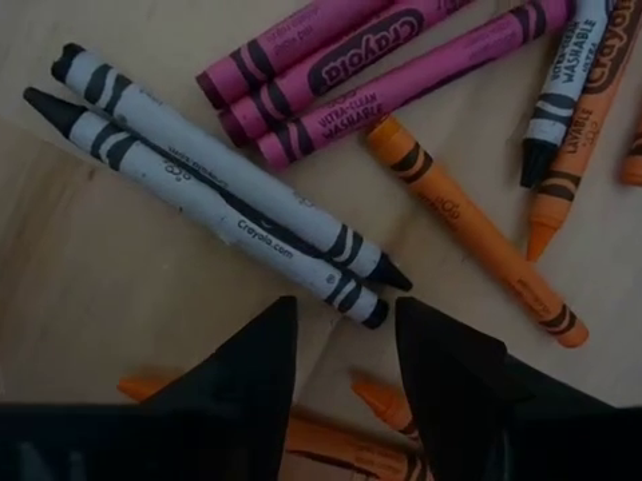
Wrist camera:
- If the photo were rotated a quarter turn clockwise, would the greyish crayon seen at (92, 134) end up nearer the top or bottom?
Options: top | bottom
- top
- A hand reaching in from which edge of the photo is less likely to knock the greyish crayon, left or right?
Options: left | right
- right
